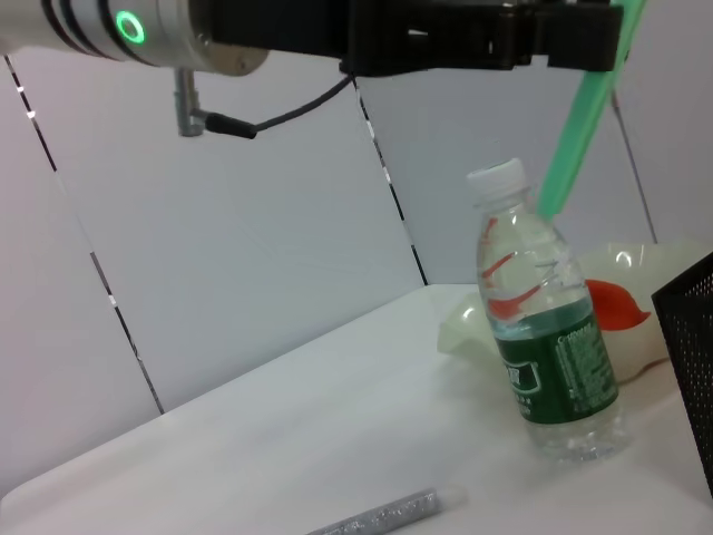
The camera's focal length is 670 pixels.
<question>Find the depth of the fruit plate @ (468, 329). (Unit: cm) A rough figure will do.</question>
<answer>Around 57 centimetres.</answer>
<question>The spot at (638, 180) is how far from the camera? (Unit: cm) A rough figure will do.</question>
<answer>Around 61 centimetres.</answer>
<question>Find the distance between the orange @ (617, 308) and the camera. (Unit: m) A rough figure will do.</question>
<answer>Around 0.47 metres.</answer>
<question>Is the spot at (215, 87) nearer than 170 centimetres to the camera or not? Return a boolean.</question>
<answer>True</answer>
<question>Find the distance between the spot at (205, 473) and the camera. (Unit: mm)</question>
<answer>Around 583 millimetres.</answer>
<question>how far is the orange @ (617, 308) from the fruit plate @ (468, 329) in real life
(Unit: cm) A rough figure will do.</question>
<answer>Around 13 centimetres.</answer>
